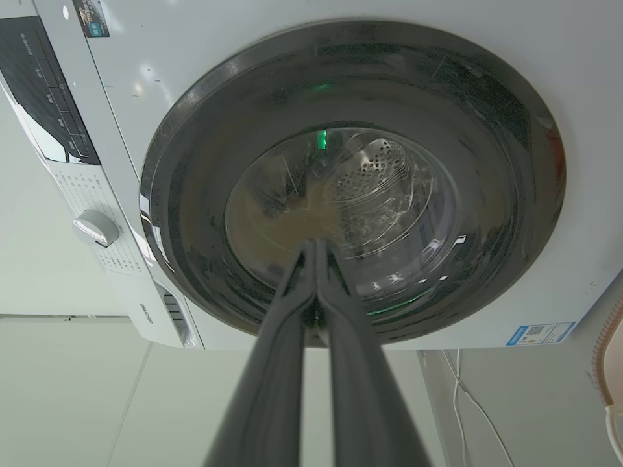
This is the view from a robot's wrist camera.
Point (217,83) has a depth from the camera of 0.264 m.
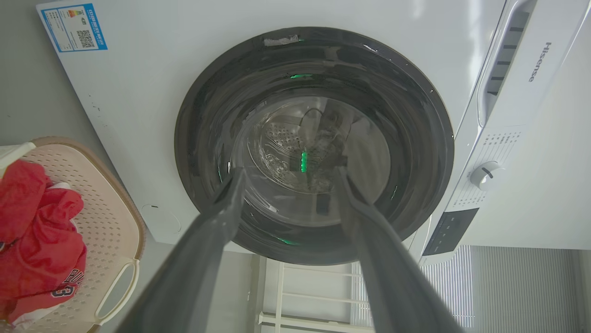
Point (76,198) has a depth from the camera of 0.389 m.
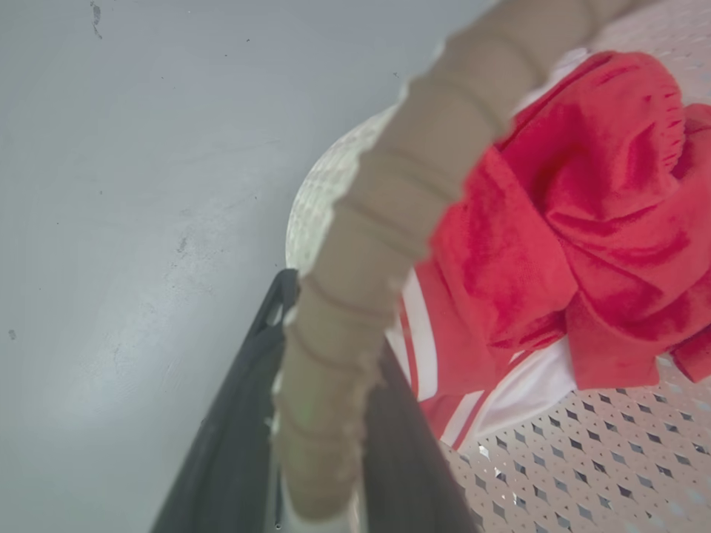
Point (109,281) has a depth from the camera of 0.407 m.
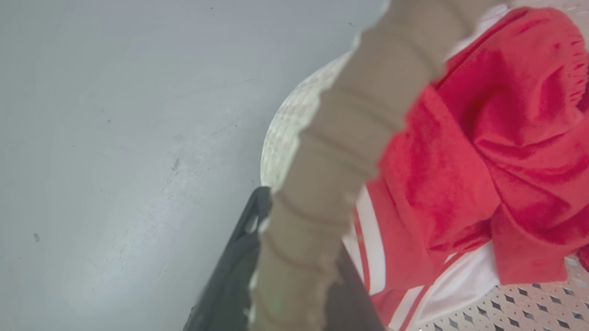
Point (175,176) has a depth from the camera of 0.437 m.
